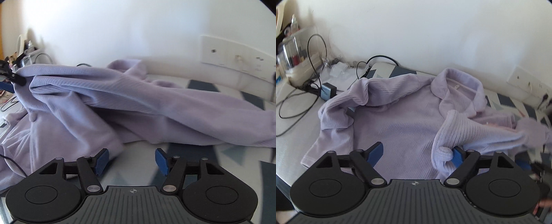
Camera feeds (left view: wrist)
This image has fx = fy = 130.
Query: i need the depth for the surface at 53,105
Reply in plain English.
Result: The surface at 53,105 has a depth from the camera of 16.3cm.
Query: whats closer to the camera the bare table cover at 198,155 or the surface at 116,215
Reply in plain English.
Result: Between the surface at 116,215 and the bare table cover at 198,155, the nearer to the camera turns out to be the surface at 116,215.
Query: Would you say the surface at 78,113 or the surface at 136,132 is farther from the camera? Reply in plain English.
Result: Of the surface at 78,113 and the surface at 136,132, the camera is farther from the surface at 136,132.
Query: If you stretched a string from the surface at 151,67 straight to the bare table cover at 198,155, how long would it be? Reply in plain English.
Result: Going straight from the surface at 151,67 to the bare table cover at 198,155 covers 35.9cm.
Query: Can you tell if the surface at 83,130 is closer to the camera than the surface at 189,50?
Result: Yep.
Query: what depth is the surface at 151,67 at
Reply in plain English.
Result: The camera's distance to the surface at 151,67 comes out to 43.7cm.
